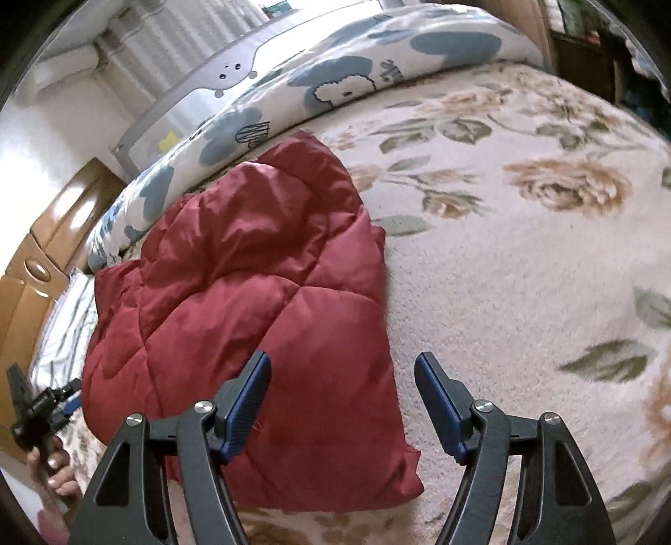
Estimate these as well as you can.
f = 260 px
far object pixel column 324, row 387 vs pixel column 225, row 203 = pixel column 225, row 203
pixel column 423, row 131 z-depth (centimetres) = 33.6
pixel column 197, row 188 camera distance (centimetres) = 68.9
